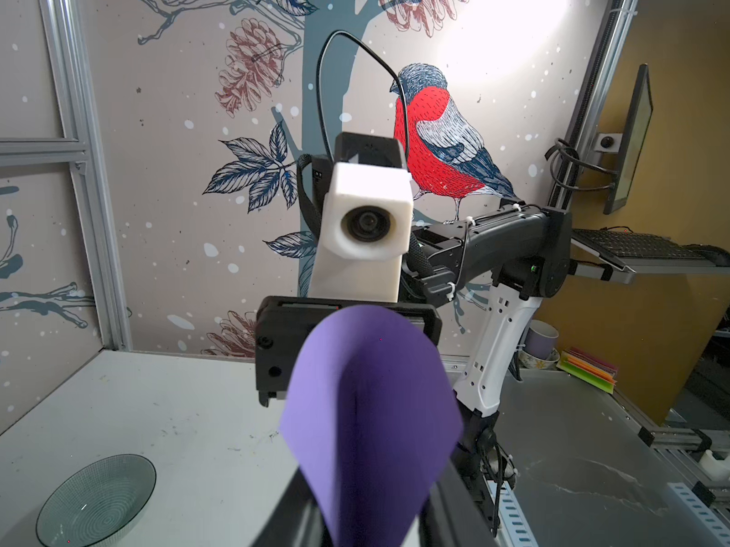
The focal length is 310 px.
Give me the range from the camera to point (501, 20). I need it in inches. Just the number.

23.2

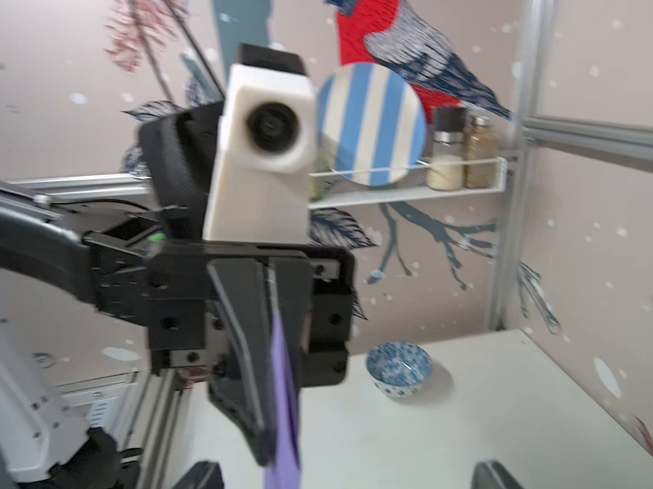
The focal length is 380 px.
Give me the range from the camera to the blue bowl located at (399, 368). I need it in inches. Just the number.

27.7

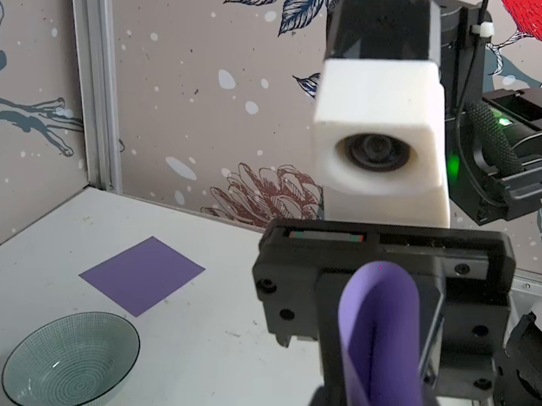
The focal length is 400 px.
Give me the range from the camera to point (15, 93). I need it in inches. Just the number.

29.1

